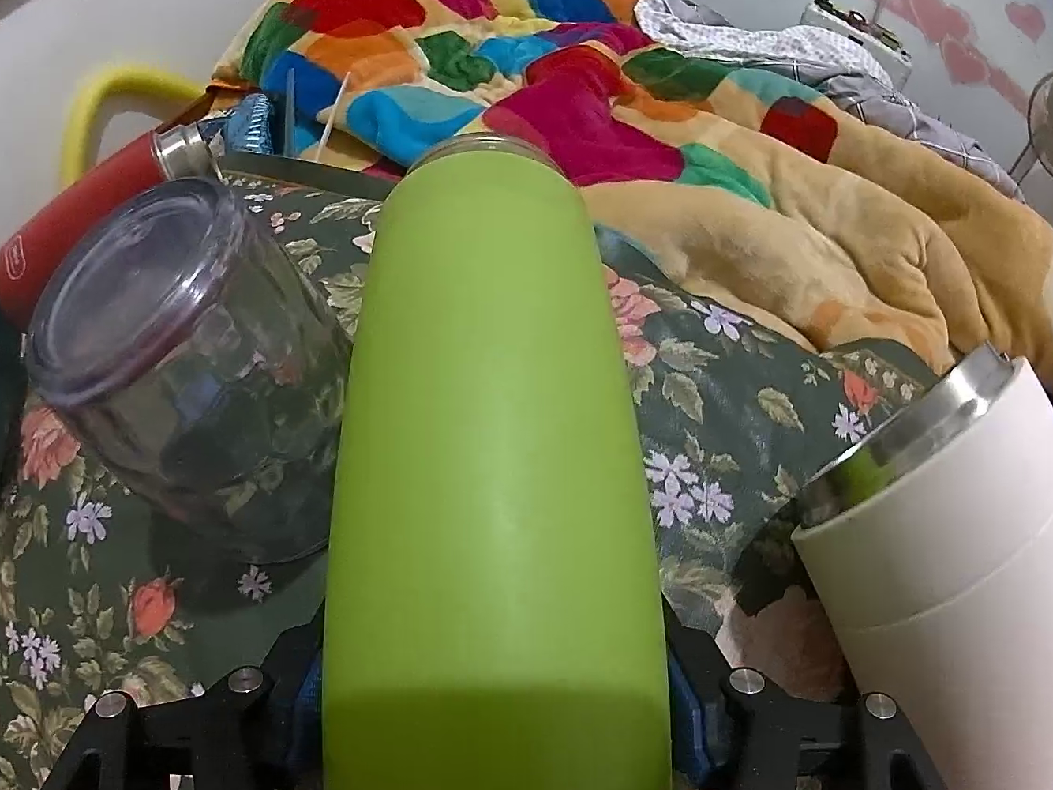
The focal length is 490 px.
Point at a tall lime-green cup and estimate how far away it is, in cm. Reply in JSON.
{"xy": [497, 730], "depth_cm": 6.1}
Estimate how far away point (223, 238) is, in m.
0.069
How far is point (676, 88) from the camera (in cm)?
39.6
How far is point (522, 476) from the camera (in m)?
0.075
